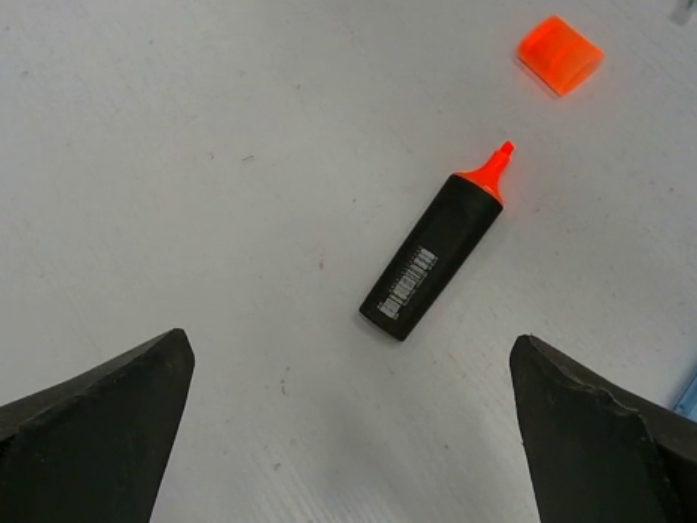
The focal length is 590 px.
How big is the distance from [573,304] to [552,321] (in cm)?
1.2

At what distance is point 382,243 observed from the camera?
0.27 meters

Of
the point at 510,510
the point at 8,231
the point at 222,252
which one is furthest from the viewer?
the point at 8,231

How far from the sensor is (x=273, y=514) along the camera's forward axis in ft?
0.79

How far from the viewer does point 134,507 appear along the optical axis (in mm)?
116

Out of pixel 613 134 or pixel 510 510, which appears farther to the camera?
pixel 613 134

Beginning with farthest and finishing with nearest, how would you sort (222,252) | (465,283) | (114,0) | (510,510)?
(114,0) → (222,252) → (465,283) → (510,510)

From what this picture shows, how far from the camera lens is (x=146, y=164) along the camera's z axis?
0.30m

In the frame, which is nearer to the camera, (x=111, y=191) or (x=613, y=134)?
(x=613, y=134)

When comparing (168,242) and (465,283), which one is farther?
(168,242)

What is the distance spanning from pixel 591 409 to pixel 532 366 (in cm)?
3.6

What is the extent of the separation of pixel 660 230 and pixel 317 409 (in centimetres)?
16.7

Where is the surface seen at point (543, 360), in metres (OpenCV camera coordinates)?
(0.042, 0.021, 0.124)

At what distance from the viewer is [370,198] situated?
27.4cm

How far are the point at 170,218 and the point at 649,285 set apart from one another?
0.725 ft

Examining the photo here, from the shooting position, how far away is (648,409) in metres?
0.09

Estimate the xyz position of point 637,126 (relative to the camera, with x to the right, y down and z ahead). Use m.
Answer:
(0.131, -0.061, 0.262)

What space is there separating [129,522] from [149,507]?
0.01 metres

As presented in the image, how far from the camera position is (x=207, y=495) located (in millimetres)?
248

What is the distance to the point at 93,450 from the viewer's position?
10.0cm

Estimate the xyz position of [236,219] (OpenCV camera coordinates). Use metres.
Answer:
(-0.053, -0.020, 0.283)

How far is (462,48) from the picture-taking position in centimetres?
28.8
